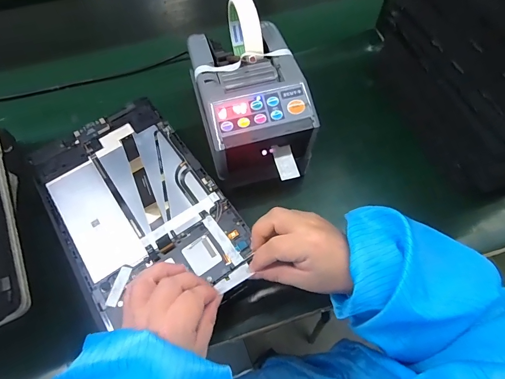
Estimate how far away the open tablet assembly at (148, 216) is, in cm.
34.2
